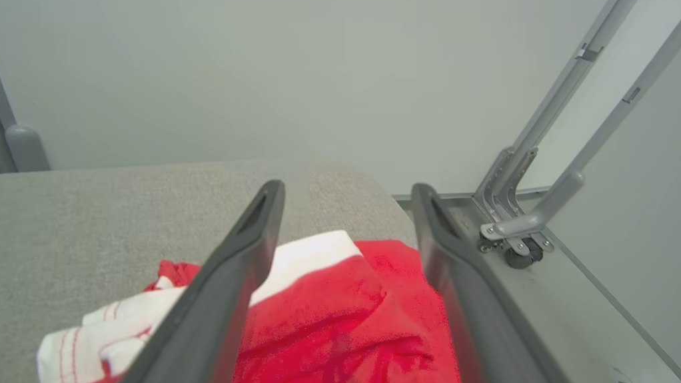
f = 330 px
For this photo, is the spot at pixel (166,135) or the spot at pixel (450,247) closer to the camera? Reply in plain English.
Should be the spot at pixel (450,247).

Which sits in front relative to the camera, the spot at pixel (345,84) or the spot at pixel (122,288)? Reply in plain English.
Pretty sure it's the spot at pixel (122,288).

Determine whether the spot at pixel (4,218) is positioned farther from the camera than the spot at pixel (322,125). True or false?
False

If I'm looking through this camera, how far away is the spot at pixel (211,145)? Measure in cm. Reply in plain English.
That's 55.7cm.

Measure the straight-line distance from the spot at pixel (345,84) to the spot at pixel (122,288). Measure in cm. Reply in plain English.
I get 43.1cm.

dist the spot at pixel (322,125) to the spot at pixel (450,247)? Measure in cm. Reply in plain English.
~52.3cm

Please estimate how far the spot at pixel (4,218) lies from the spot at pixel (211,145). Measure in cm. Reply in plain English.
About 32.8cm.

